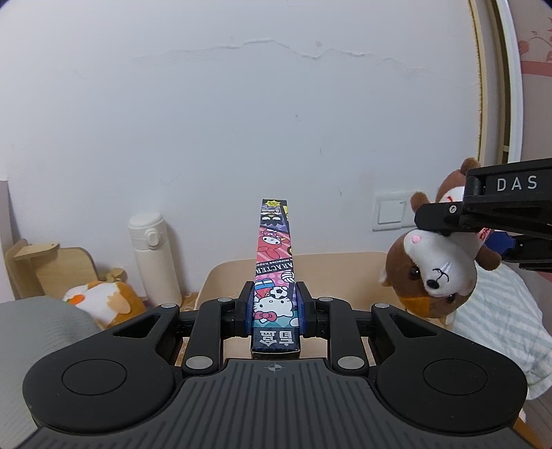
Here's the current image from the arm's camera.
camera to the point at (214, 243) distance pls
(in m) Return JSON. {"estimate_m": 0.473}
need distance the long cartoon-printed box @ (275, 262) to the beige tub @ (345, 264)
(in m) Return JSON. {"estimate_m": 0.284}
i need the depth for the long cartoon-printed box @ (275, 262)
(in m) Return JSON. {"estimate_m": 0.142}
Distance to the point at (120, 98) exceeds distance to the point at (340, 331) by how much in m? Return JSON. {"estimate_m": 0.257}
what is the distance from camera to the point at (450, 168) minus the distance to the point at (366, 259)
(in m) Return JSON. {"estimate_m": 0.158}
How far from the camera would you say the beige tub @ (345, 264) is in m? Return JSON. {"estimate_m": 0.399}
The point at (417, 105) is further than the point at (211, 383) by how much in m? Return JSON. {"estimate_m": 0.416}
